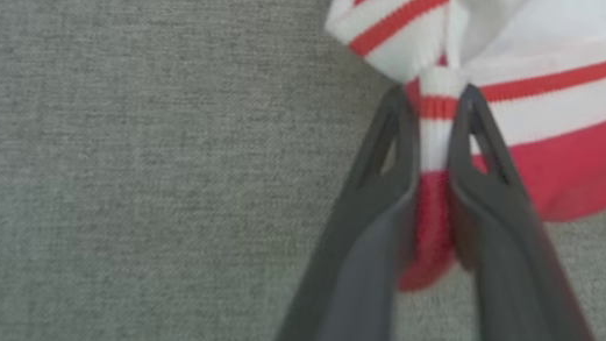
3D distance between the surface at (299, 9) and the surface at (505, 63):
6.4 centimeters
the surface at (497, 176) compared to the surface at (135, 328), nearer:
the surface at (497, 176)
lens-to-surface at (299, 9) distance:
15.3 centimeters
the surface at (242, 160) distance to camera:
15.0 centimeters
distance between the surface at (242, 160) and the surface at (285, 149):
1.1 centimeters
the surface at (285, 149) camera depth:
15.0 centimeters
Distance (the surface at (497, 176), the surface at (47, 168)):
11.2 centimeters
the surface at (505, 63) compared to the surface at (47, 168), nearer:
the surface at (505, 63)
